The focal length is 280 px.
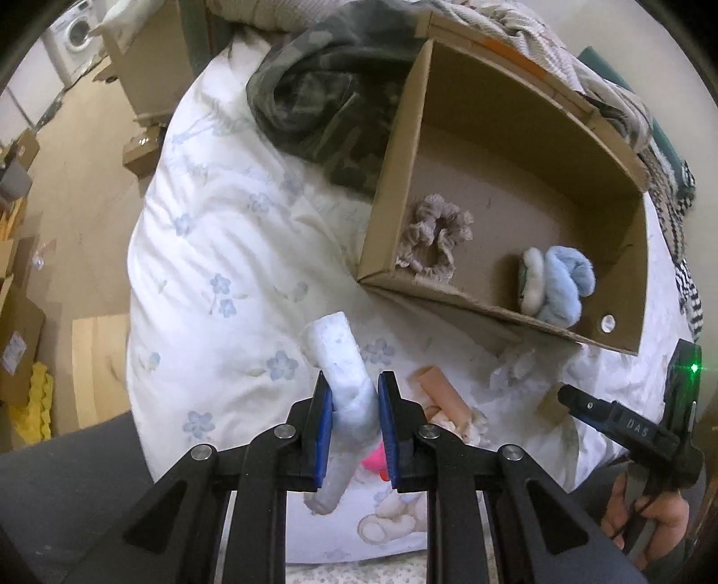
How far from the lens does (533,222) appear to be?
246 millimetres

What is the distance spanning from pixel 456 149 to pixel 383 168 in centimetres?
9.2

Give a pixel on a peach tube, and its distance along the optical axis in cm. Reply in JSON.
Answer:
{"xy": [438, 390], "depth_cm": 19.4}

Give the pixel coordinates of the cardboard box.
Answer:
(449,301)

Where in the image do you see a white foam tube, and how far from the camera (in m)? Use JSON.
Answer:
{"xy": [336, 355], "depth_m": 0.107}

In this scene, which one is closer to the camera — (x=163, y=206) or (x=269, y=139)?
(x=163, y=206)

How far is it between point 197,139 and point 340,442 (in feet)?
0.982

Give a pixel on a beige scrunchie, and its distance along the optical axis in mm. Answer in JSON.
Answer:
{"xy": [433, 238], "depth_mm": 212}

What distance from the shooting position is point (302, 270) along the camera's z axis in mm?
203

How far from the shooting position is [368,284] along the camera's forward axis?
20.1cm

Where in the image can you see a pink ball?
(375, 458)

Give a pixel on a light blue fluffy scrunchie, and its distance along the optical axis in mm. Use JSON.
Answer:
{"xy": [558, 283], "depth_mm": 194}

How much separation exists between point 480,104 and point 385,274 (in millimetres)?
191

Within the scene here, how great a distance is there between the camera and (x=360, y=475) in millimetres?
177

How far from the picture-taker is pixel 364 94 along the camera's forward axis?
0.202 m

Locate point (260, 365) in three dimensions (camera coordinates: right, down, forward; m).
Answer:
(-0.068, 0.043, 0.186)

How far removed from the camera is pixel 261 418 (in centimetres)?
17.8

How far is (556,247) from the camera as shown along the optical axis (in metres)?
0.208

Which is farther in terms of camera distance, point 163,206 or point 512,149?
point 512,149

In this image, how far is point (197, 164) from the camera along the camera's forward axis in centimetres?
20.7

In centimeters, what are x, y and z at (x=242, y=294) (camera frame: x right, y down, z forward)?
(-8.4, -0.9, 19.3)

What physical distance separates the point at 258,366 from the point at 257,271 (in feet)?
0.231

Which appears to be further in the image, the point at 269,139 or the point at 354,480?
the point at 269,139
